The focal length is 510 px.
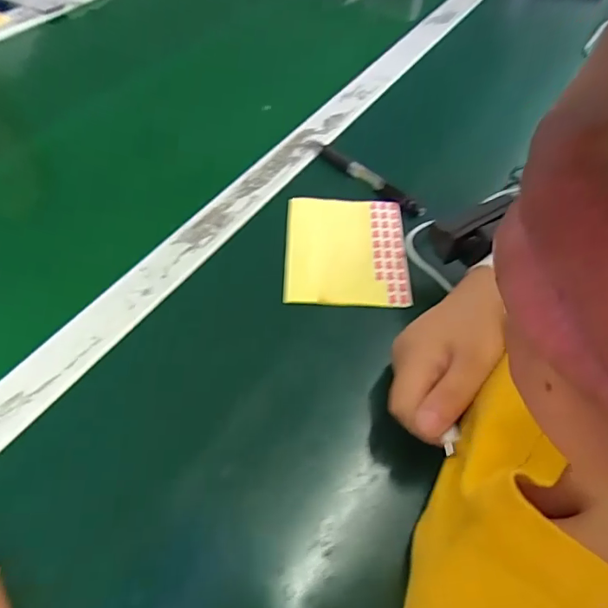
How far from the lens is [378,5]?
0.874 m

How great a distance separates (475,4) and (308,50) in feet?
1.116

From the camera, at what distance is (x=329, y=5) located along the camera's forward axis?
2.759 ft

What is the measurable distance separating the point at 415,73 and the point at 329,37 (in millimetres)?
379

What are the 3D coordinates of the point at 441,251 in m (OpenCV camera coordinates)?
(0.106, -0.040, 0.390)

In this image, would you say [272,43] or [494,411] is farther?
[272,43]

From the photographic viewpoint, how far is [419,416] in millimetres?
295

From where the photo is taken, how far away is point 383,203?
470 millimetres

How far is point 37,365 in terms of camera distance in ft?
1.163

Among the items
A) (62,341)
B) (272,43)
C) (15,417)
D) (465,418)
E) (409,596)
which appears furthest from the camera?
(272,43)

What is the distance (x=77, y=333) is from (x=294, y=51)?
0.788m

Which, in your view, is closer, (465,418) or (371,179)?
(465,418)

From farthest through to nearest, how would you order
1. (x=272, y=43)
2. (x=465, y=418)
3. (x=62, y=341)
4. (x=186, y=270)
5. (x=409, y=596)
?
(x=272, y=43)
(x=186, y=270)
(x=62, y=341)
(x=465, y=418)
(x=409, y=596)

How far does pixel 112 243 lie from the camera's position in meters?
1.073

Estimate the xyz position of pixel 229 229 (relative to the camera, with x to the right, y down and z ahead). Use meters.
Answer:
(-0.065, -0.065, 0.447)

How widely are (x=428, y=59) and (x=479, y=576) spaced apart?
61.0cm

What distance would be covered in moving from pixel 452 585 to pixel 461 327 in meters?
0.144

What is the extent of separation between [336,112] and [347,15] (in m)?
0.429

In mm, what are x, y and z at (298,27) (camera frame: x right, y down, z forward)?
(-10, -505, 924)

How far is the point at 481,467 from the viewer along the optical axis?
0.856 ft

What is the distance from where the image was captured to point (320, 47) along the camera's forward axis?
0.966 m

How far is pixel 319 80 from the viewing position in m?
1.056

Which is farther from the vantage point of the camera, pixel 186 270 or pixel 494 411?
pixel 186 270
